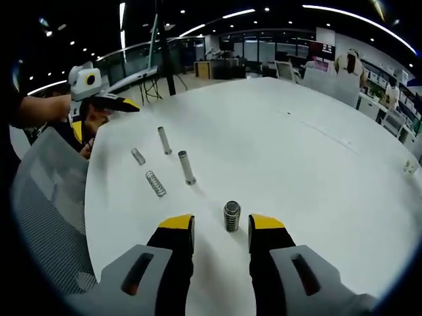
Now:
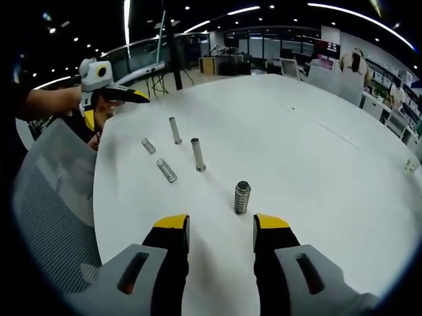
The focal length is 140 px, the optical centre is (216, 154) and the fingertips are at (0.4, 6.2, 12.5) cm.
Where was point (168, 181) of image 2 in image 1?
[157, 194]
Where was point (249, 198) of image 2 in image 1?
[240, 217]
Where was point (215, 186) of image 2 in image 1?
[206, 200]
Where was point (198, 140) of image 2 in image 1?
[185, 153]
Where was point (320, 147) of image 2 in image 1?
[317, 154]
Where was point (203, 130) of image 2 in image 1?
[194, 139]
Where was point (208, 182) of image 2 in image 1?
[197, 196]
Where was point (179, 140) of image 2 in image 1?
[168, 150]
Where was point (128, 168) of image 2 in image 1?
[118, 179]
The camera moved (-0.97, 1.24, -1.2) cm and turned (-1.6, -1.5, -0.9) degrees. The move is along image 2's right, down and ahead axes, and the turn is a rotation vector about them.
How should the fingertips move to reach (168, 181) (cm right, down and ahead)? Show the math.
Same point in image 1: (157, 194)
Lens distortion: small
With the camera's turn undone = (157, 194) rotated by (1.6, 1.5, 0.9) degrees = (161, 189)
Parallax in y = 189 - 181 = 8 px, too small to triangulate
Estimated depth ≈ 21.3 cm
Right of the camera ≈ -7.7 cm
Down from the camera ≈ 4.2 cm
From the fingertips = (right, down, depth) - fingertips = (-7.7, 4.2, 21.3) - (0.4, 6.2, 12.5) = (-8.1, -2.0, 8.8) cm
Is that point where the fingertips would close? no
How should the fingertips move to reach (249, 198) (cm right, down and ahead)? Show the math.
Same point in image 1: (240, 217)
Lens distortion: too large to triangulate
Estimated depth ≈ 18.1 cm
Right of the camera ≈ 4.5 cm
Down from the camera ≈ 5.9 cm
From the fingertips = (right, down, depth) - fingertips = (4.5, 5.9, 18.1) - (0.4, 6.2, 12.5) = (4.1, -0.3, 5.6) cm
Is that point where the fingertips would close? no
